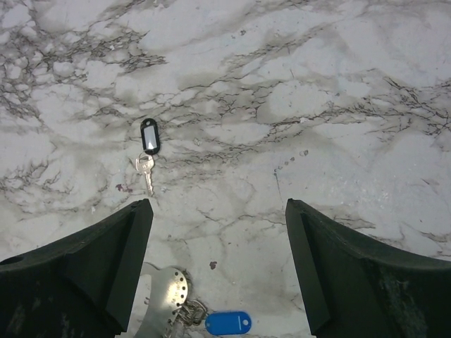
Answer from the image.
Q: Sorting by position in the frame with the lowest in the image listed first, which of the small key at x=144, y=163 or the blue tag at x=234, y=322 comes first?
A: the blue tag
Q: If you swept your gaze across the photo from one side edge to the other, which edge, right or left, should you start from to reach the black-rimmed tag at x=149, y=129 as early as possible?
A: left
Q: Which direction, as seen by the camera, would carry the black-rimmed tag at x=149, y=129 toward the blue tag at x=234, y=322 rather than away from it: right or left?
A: right
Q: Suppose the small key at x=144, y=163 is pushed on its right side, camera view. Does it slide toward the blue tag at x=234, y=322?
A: no
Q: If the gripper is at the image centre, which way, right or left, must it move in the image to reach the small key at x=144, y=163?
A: left
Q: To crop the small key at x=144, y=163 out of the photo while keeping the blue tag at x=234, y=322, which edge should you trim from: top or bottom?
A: top
